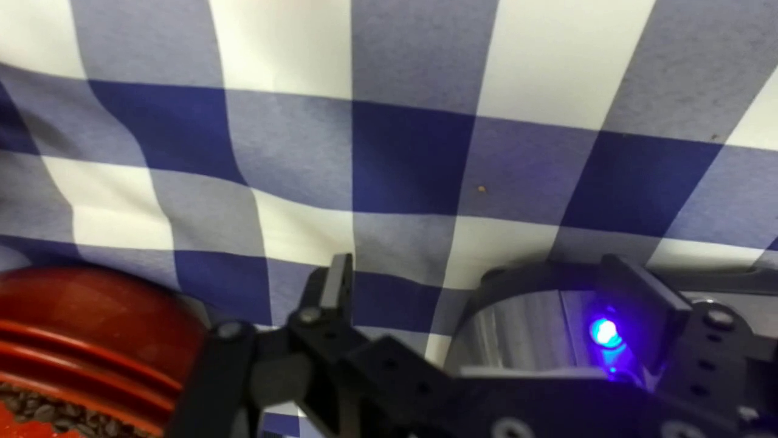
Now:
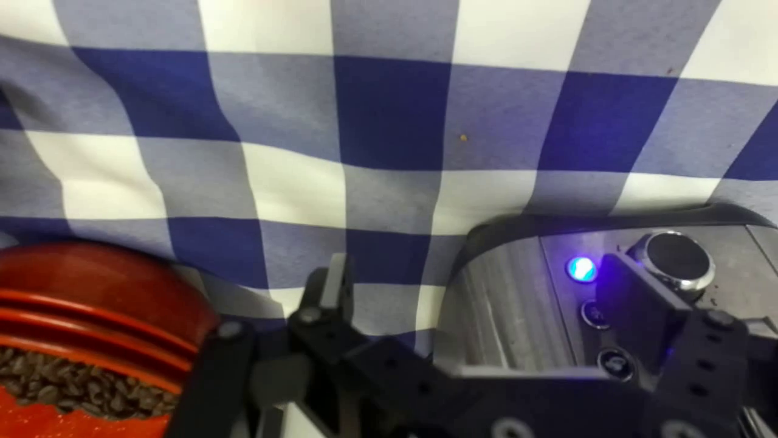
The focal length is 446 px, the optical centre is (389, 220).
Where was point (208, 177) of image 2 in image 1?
[218, 213]
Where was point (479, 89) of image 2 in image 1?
[504, 143]
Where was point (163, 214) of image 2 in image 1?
[170, 246]
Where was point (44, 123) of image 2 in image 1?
[59, 150]
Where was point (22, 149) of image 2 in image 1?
[37, 173]
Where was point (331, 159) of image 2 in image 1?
[342, 201]
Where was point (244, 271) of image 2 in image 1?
[248, 307]
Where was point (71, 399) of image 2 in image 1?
[67, 419]
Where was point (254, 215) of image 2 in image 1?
[261, 253]
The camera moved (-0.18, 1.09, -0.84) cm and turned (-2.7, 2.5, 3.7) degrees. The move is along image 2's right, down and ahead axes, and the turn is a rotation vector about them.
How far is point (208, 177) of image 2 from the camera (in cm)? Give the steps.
Match in image 1: (218, 213)
Lens distortion: small
Corrected for the turn = (218, 213) rotated by (2.7, -2.5, -3.7) degrees = (194, 204)
Disparity in y = 204 - 177 = 27 px
Pixels from centre = 204 - 220 = -16 px
Depth = (focal length * move down - pixels from centre * move ahead) / disparity = (446 * 1.09 - (-16) * (-0.84)) / 27 = (486.14 - 13.44) / 27 = 472.7 / 27 = 17.5 cm
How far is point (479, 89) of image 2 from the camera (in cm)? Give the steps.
Match in image 1: (504, 143)
Lens distortion: small
Corrected for the turn = (504, 143) rotated by (2.7, -2.5, -3.7) degrees = (479, 115)
Disparity in y = 115 - 89 = 26 px
Pixels from centre = 115 - 220 = -105 px
Depth = (focal length * move down - pixels from centre * move ahead) / disparity = (446 * 1.09 - (-105) * (-0.84)) / 26 = (486.14 - 88.2) / 26 = 397.94 / 26 = 15.3 cm
